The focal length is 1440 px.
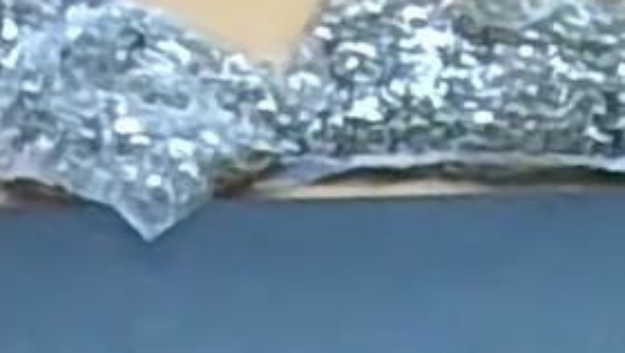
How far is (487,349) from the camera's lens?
1.346 feet

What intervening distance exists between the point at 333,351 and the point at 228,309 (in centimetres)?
3.4

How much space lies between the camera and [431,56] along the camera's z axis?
47.4cm

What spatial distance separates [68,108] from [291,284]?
0.092 metres

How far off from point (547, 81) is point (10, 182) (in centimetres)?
17.4

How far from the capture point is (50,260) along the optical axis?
1.426ft

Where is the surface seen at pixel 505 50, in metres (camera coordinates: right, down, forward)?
(0.064, -0.042, 0.476)

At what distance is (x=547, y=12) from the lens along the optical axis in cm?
48.2

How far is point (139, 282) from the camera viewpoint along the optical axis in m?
0.428

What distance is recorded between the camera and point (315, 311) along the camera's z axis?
0.424 m

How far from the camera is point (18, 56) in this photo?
1.547ft

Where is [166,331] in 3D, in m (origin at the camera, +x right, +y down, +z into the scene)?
(-0.041, 0.044, 0.416)

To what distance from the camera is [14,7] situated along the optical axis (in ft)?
1.584

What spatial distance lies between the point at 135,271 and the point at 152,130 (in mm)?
50

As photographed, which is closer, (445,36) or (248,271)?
(248,271)

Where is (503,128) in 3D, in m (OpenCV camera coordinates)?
(0.061, -0.016, 0.463)

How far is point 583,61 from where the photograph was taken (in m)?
0.469

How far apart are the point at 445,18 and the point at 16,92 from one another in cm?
14.1

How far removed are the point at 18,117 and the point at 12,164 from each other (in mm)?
15
